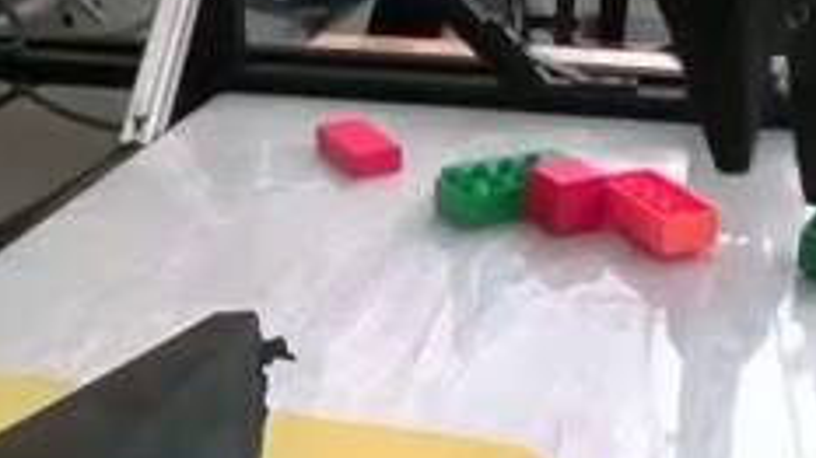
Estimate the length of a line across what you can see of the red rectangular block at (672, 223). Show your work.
Real size ≈ 5.9 cm
Edge pixels: (611, 186), (710, 246)
Size in pixels = √((710 - 611)² + (246 - 186)²) = 116 px
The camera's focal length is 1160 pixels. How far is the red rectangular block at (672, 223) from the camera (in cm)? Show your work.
Distance = focal length × real size / size in pixels = 1160 × 5.9 / 116 = 59.0 cm
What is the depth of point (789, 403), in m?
0.45
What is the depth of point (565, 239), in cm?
58.9
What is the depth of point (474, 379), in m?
0.46
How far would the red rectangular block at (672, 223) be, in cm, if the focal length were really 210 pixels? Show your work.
Distance = focal length × real size / size in pixels = 210 × 5.9 / 116 = 10.7 cm
